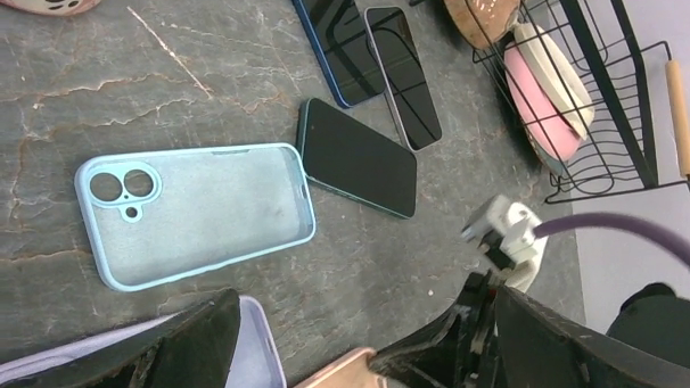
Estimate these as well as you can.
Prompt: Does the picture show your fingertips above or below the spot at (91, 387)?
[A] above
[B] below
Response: A

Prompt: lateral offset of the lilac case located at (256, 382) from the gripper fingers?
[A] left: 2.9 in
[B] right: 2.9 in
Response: A

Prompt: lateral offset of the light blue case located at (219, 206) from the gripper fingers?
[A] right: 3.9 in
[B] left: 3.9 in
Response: B

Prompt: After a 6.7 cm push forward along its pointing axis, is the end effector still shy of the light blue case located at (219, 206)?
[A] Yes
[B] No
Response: A

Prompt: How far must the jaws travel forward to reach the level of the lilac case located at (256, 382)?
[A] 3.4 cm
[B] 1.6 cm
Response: A

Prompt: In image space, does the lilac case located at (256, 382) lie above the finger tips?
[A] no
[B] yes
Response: A

